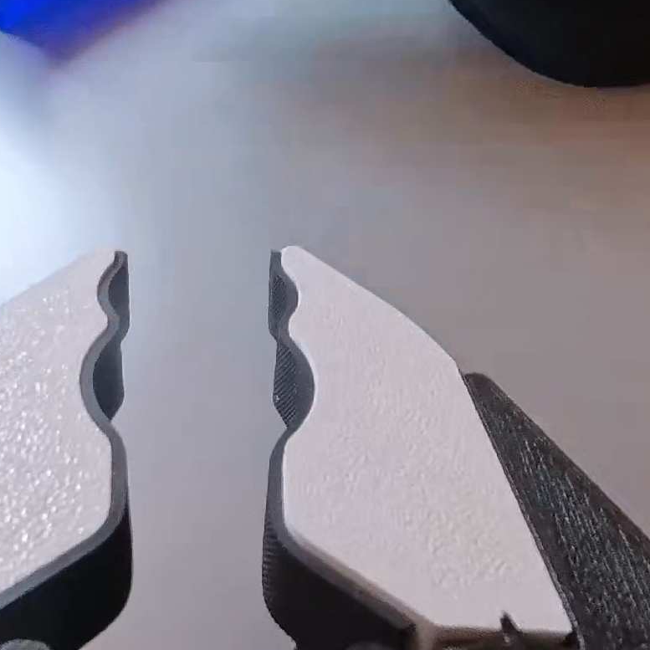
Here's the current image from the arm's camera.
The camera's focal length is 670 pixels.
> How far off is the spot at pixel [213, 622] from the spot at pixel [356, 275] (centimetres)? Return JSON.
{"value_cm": 12.4}
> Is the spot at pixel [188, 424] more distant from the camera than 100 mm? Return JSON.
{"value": true}
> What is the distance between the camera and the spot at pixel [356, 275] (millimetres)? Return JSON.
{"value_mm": 247}
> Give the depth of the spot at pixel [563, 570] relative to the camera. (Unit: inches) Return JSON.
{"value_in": 3.0}
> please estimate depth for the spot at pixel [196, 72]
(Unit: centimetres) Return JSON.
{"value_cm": 31.0}
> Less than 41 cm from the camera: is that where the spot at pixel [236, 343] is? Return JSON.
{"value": true}
